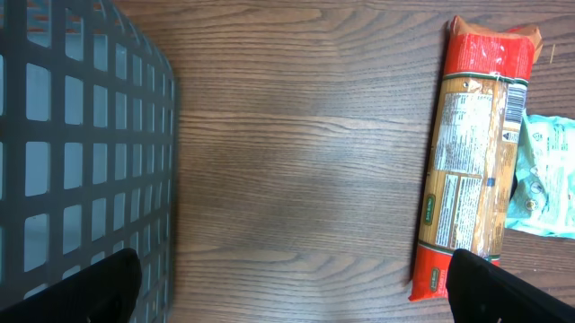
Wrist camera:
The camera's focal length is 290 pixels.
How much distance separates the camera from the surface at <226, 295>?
14.3 inches.

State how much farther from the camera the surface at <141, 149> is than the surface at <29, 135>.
By about 4.7 inches.

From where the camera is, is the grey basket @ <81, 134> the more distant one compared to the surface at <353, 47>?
no

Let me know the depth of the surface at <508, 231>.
Close to 12.9 inches.

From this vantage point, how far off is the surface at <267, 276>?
I'd say 14.0 inches.

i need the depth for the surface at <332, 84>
About 13.3 inches from the camera.

